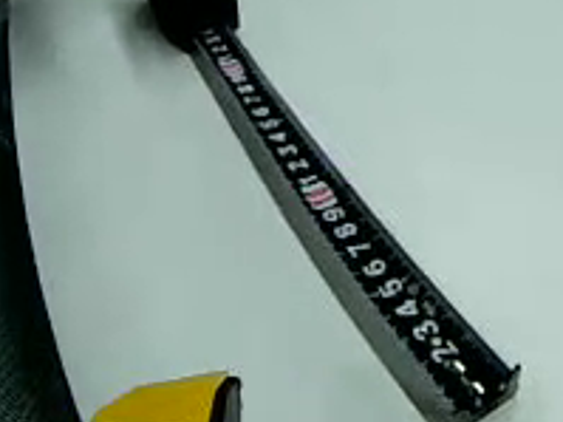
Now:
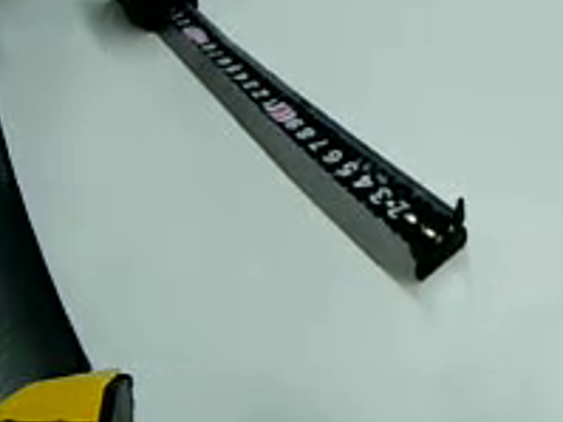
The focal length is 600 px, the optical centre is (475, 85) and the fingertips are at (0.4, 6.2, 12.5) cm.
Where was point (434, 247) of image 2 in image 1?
[479, 403]
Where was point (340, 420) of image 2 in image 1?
out of view
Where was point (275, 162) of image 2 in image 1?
[307, 253]
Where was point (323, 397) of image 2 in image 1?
out of view
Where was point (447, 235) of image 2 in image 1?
[496, 391]
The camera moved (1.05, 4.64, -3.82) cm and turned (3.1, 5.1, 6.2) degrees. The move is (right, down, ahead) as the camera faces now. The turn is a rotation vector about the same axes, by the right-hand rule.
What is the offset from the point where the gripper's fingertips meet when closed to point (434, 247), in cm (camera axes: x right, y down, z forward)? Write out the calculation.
Match in image 1: (479, 403)
Lens distortion: too large to triangulate
Depth by eye ≈ 20.0 cm
Right of the camera ≈ -1.4 cm
Down from the camera ≈ 5.6 cm
From the fingertips = (right, down, depth) − fingertips = (-1.4, 5.6, 20.0) − (0.4, 6.2, 12.5) = (-1.8, -0.6, 7.5) cm
Between the fingers? no
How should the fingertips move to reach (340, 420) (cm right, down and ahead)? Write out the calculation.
Match in image 1: out of view, so can't triangulate
Depth by eye ≈ 15.9 cm
Right of the camera ≈ -4.1 cm
Down from the camera ≈ 10.2 cm
From the fingertips = (right, down, depth) − fingertips = (-4.1, 10.2, 15.9) − (0.4, 6.2, 12.5) = (-4.5, 4.0, 3.4) cm
Between the fingers? no
